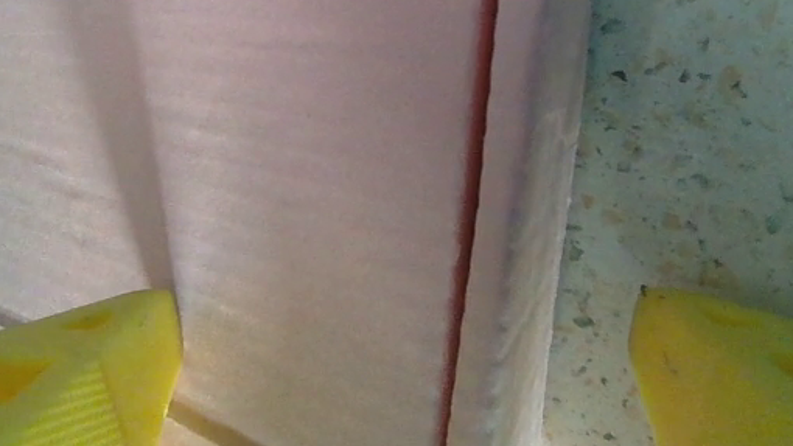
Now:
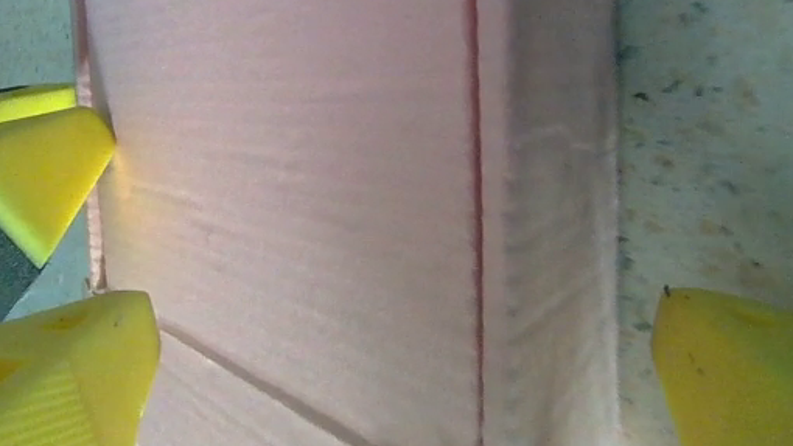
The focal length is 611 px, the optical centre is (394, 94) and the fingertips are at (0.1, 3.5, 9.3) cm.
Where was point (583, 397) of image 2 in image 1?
[529, 405]
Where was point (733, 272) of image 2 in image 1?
[693, 270]
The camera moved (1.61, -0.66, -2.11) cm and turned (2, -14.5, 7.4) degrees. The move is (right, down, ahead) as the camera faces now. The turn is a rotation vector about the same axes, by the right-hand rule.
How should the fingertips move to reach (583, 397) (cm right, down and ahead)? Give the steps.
Same point in image 1: (529, 405)
Lens distortion: small
Corrected for the turn = (529, 405) rotated by (-2, 14.5, -7.4) degrees = (757, 434)
Disparity in x = 757 - 583 = 174 px
Pixels from centre = 757 - 394 = 363 px
Depth = (focal length × move right - pixels from centre × move ahead) / disparity = (611 × 1.61 - 363 × (-2.11)) / 174 = (983.71 - (-765.93)) / 174 = 1749.64 / 174 = 10.1 cm
Right of the camera = (x - centre x) × depth / focal length = (583 - 394) × 10.1 / 611 = 3.1 cm
Down from the camera = (y - centre y) × depth / focal length = (397 - 94) × 10.1 / 611 = 5.0 cm
Offset = (right, down, depth) - fingertips = (3.1, 5.0, 10.1) - (0.1, 3.5, 9.3) = (3.0, 1.5, 0.8) cm
Between the fingers? no
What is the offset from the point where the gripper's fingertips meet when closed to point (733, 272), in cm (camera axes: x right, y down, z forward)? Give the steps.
Same point in image 1: (693, 270)
Lens distortion: small
Corrected for the turn = (693, 270) rotated by (-2, 14.5, -7.4) degrees = (950, 270)
Disparity in x = 950 - 733 = 217 px
Pixels from centre = 950 - 394 = 556 px
Depth = (focal length × move right - pixels from centre × move ahead) / disparity = (611 × 1.61 - 556 × (-2.11)) / 217 = (983.71 - (-1173.16)) / 217 = 2156.87 / 217 = 9.9 cm
Right of the camera = (x - centre x) × depth / focal length = (733 - 394) × 9.9 / 611 = 5.5 cm
Down from the camera = (y - centre y) × depth / focal length = (272 - 94) × 9.9 / 611 = 2.9 cm
Offset = (right, down, depth) - fingertips = (5.5, 2.9, 9.9) - (0.1, 3.5, 9.3) = (5.4, -0.6, 0.6) cm
Between the fingers? no
